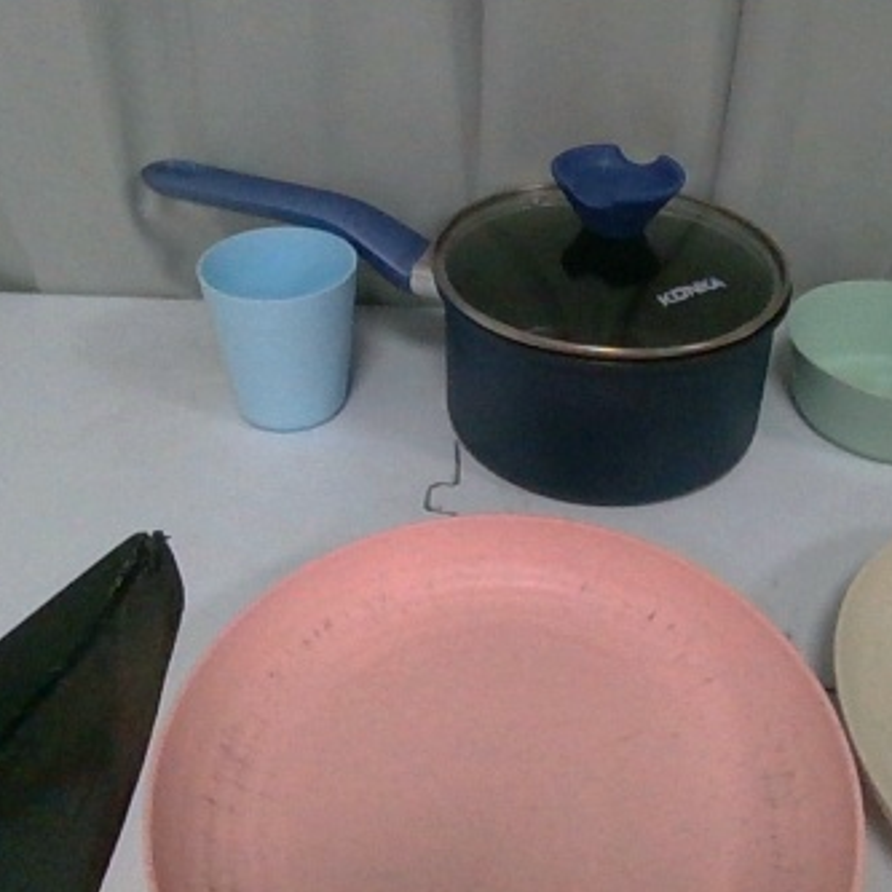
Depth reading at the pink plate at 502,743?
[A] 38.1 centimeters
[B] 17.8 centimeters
[A] 38.1 centimeters
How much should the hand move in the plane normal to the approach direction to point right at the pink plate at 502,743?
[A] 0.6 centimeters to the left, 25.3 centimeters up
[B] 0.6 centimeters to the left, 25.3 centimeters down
[B] 0.6 centimeters to the left, 25.3 centimeters down
